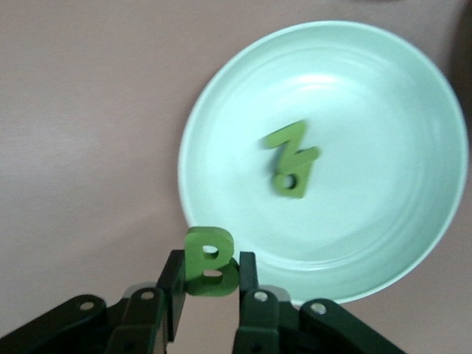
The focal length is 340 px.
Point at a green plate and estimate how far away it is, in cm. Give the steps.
Location: (379, 108)
Edges: (221, 70), (435, 244)
Apparent size = √((435 - 221)² + (244 - 70)²) = 276 px
Real size ≈ 19.5 cm
Depth = focal length · real size / apparent size = 340 · 19.5 / 276 = 24.0 cm
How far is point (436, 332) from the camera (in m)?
0.285
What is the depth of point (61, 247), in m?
0.254
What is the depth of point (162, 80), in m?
0.237
